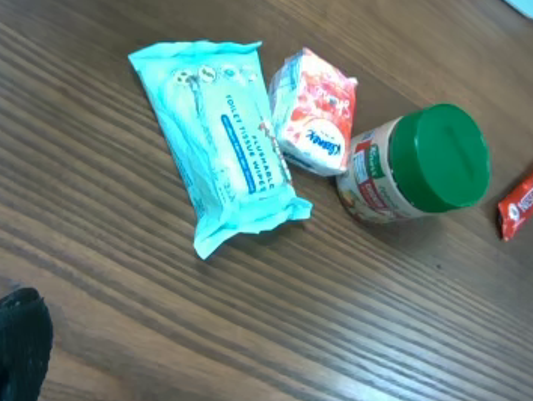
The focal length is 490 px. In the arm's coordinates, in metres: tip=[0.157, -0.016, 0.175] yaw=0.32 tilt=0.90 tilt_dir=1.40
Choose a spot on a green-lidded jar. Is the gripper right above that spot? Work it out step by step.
Green-lidded jar: pixel (417, 160)
Going straight down, the gripper lands at: (108, 301)
Gap right in the image ≈ 0.144 m
Gap up in the image ≈ 0.080 m
Image right, in the arm's axes = (cos(yaw), sin(yaw)) = (cos(0.32), sin(0.32)) = (0.949, 0.315)
Image up, in the arm's axes = (-sin(yaw), cos(yaw)) = (-0.315, 0.949)
Move = gap right * image right + gap up * image up = 0.144 * (0.949, 0.315) + 0.080 * (-0.315, 0.949) = (0.111, 0.121) m
Goal = tip + move = (0.157, -0.016) + (0.111, 0.121) = (0.268, 0.105) m
Distance to move = sqrt(0.111^2 + 0.121^2) = 0.164 m
Lined up (within 0.02 m)? 0.164 >= 0.02, so no
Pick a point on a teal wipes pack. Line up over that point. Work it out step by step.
Teal wipes pack: pixel (201, 77)
Going straight down, the gripper lands at: (108, 301)
Gap right in the image ≈ 0.030 m
Gap up in the image ≈ 0.124 m
Image right, in the arm's axes = (cos(yaw), sin(yaw)) = (cos(0.32), sin(0.32)) = (0.949, 0.315)
Image up, in the arm's axes = (-sin(yaw), cos(yaw)) = (-0.315, 0.949)
Move = gap right * image right + gap up * image up = 0.030 * (0.949, 0.315) + 0.124 * (-0.315, 0.949) = (-0.011, 0.127) m
Goal = tip + move = (0.157, -0.016) + (-0.011, 0.127) = (0.146, 0.111) m
Distance to move = sqrt((-0.011)^2 + 0.127^2) = 0.127 m
Lined up to begin with (within 0.02 m)? 0.127 >= 0.02, so no
